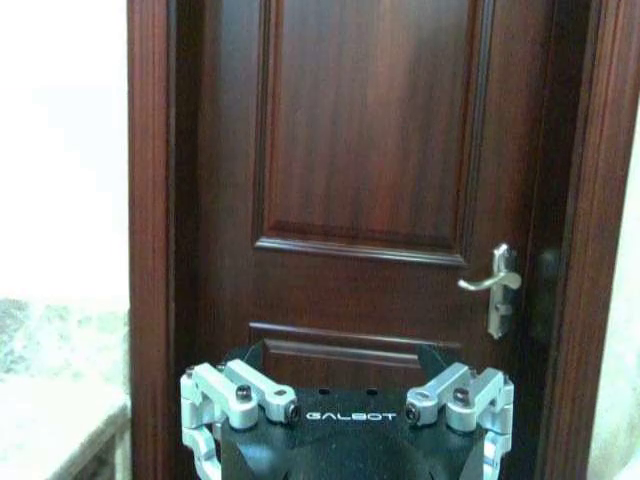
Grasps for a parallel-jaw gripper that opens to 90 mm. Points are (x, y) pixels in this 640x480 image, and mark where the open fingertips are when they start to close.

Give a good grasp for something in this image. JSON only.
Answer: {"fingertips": [[474, 264], [496, 292]]}

